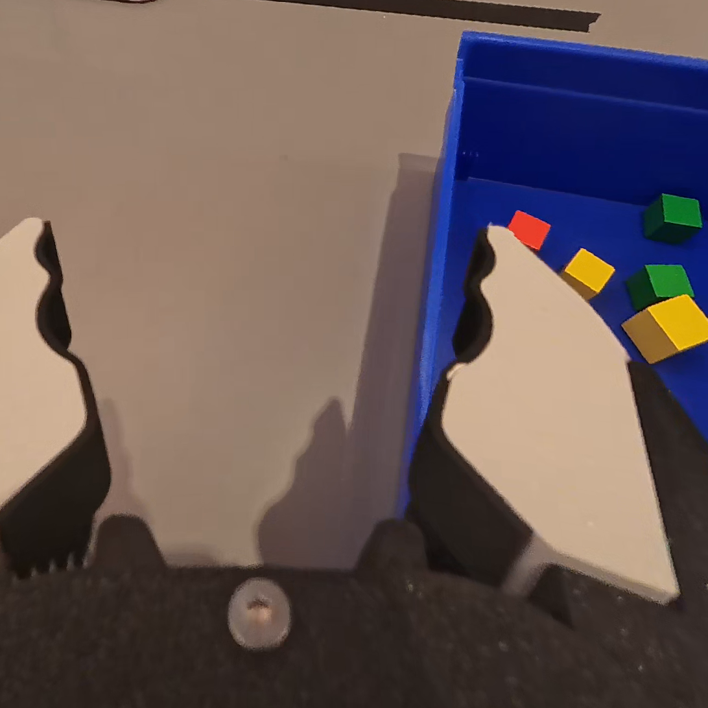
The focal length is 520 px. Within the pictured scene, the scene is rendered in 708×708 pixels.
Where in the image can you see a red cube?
(529, 229)

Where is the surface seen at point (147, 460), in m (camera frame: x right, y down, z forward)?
(-0.110, 0.053, 0.274)

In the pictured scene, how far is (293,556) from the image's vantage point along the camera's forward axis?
27.3cm

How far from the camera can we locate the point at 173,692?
48mm

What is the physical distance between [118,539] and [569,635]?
4.6 cm

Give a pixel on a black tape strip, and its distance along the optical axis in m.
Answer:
[382, 1], 0.398 m

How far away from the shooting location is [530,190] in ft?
1.154

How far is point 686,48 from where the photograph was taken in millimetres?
411

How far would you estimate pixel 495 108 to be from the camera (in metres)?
0.294

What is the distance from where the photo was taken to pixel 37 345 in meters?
0.077

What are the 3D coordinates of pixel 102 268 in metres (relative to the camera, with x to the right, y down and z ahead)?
(-0.158, -0.054, 0.300)

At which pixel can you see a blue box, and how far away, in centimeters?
[585, 102], 28.7 centimeters

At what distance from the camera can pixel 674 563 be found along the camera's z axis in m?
0.070

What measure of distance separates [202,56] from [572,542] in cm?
41.0

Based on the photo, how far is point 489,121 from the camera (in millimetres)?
304
